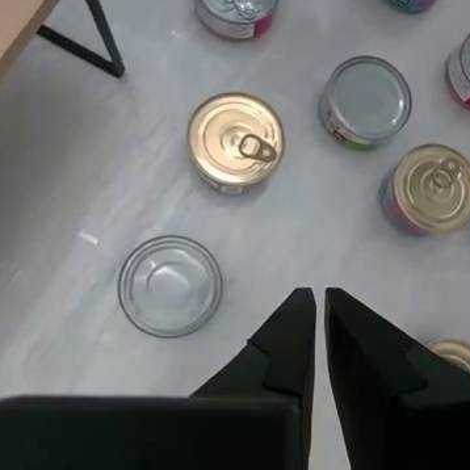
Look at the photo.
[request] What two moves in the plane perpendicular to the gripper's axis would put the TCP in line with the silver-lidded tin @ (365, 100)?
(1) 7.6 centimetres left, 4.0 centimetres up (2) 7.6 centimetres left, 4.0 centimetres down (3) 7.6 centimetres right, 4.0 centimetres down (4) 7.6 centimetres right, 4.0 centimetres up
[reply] (4) 7.6 centimetres right, 4.0 centimetres up
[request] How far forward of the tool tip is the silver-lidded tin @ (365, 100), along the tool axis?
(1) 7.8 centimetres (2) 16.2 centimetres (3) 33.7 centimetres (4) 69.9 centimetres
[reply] (3) 33.7 centimetres
